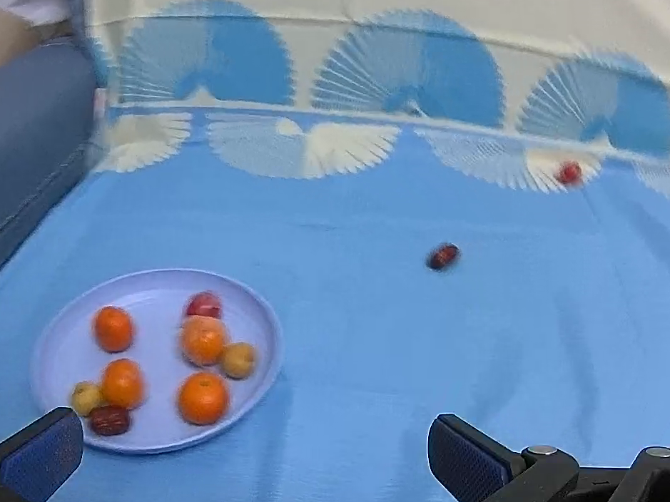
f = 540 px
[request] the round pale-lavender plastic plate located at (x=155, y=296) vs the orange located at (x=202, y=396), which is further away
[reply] the round pale-lavender plastic plate
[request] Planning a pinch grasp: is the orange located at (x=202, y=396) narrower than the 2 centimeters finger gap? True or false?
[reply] false
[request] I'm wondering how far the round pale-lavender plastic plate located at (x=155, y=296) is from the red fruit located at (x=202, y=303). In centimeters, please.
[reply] approximately 5.8 centimeters
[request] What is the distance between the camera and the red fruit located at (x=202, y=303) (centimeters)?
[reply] approximately 44.3 centimeters
